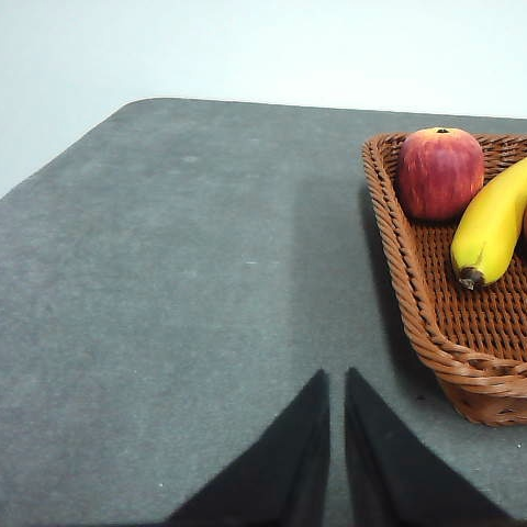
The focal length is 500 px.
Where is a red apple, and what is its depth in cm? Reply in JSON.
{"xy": [440, 161], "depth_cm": 37.1}
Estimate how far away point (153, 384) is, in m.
0.264
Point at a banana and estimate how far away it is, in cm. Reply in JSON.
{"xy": [484, 242], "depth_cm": 32.0}
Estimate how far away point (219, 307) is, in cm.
32.0
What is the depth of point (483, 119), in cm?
70.6
